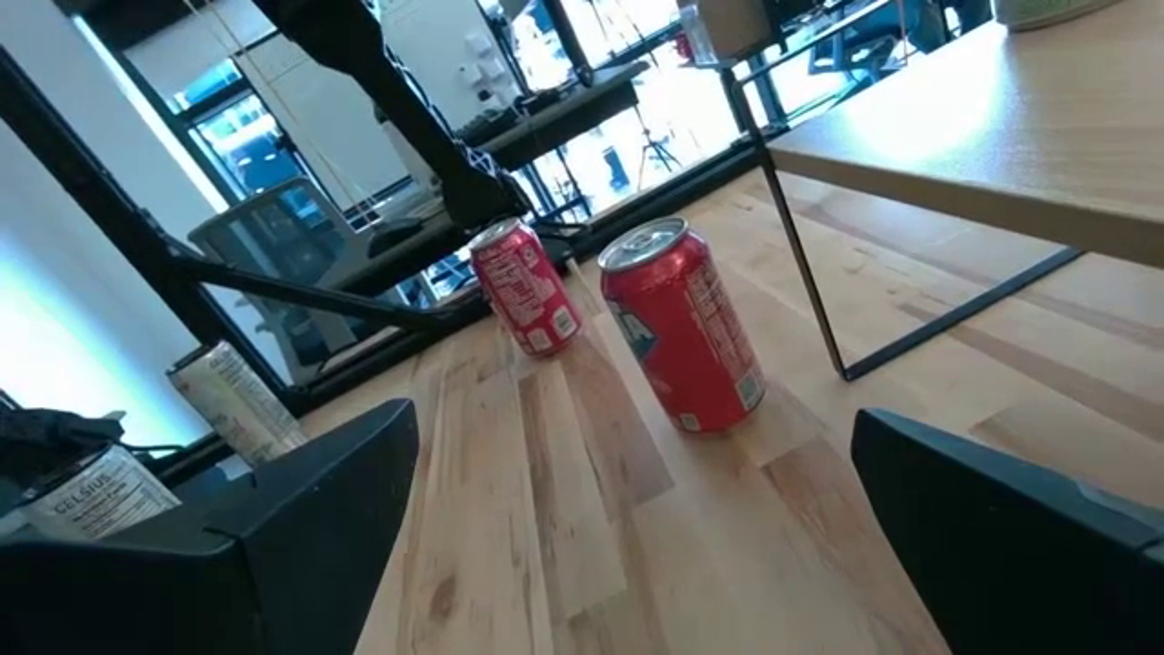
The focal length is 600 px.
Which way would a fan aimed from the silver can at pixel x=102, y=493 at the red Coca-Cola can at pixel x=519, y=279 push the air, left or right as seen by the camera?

Right.

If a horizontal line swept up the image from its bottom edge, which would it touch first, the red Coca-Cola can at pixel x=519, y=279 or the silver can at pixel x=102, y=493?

The silver can.

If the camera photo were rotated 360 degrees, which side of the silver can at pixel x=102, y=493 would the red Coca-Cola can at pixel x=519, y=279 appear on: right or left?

Right.

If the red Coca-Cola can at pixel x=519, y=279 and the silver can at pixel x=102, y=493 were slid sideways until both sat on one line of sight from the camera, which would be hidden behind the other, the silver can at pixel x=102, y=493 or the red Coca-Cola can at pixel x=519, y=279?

The red Coca-Cola can.

